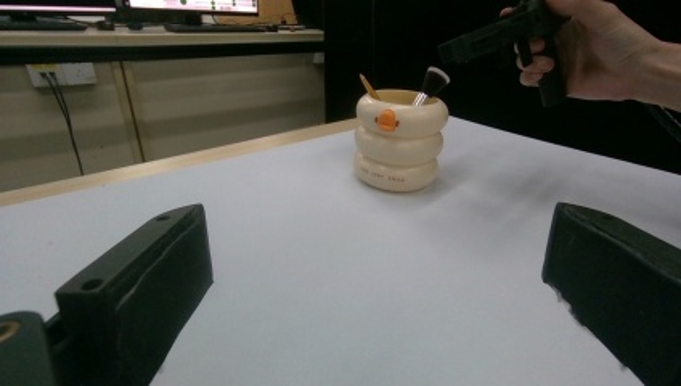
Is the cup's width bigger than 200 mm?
no
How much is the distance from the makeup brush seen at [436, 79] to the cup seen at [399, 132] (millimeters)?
86
